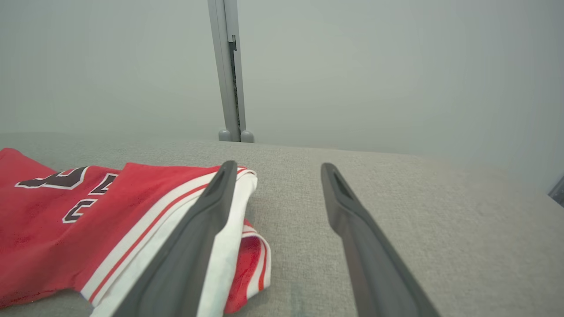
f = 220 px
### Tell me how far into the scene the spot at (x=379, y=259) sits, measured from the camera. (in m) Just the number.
0.062

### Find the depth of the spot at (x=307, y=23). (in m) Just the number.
0.488

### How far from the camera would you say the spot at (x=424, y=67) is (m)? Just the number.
0.498

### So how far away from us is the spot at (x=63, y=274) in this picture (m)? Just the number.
0.141

